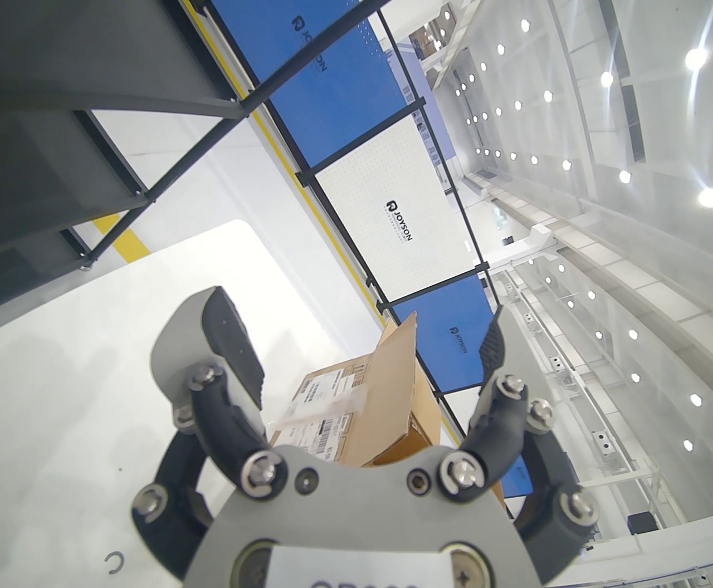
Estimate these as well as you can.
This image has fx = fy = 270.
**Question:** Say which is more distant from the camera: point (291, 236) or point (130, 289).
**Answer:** point (291, 236)

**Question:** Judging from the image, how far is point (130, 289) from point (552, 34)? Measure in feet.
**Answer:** 19.0ft

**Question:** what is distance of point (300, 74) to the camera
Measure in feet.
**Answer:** 6.6ft

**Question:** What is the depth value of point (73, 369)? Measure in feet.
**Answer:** 0.8ft

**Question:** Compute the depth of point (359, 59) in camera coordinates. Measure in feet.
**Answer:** 6.2ft

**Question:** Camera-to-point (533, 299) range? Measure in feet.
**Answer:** 19.3ft

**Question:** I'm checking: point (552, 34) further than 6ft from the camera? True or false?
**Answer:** true

